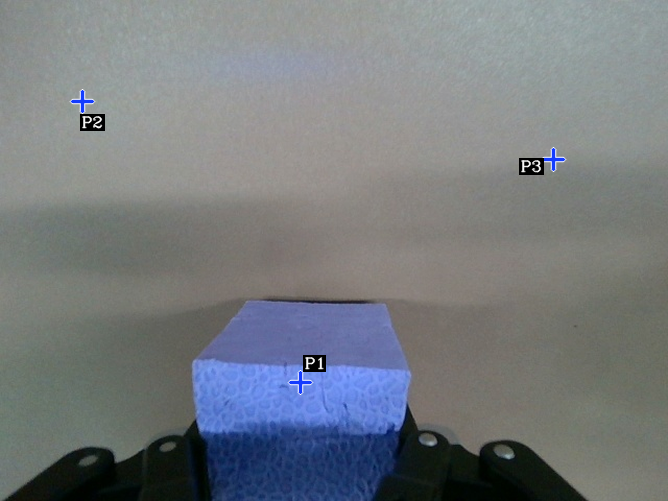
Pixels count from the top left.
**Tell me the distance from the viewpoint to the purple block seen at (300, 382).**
I'd say 11.3 centimetres.

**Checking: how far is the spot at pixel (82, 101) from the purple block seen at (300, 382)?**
Looks like 13.9 centimetres.

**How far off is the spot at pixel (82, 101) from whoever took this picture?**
Its depth is about 15.8 centimetres.

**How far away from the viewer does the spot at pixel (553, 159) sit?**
Its depth is about 16.1 centimetres.

